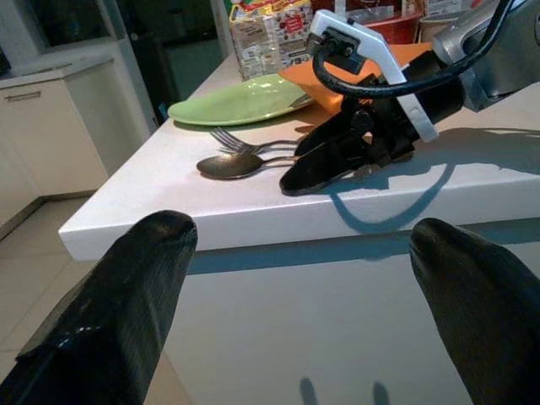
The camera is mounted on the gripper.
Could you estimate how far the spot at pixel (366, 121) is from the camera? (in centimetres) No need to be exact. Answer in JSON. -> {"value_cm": 23}
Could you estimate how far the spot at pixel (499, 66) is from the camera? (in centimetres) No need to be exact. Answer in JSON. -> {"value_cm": 20}
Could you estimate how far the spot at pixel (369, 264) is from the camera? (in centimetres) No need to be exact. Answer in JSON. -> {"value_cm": 30}
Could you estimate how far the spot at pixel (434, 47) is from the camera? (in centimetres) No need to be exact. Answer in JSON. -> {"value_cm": 22}
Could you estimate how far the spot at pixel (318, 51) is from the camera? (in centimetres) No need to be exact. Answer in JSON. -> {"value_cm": 18}
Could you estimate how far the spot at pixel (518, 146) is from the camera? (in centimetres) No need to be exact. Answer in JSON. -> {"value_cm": 27}
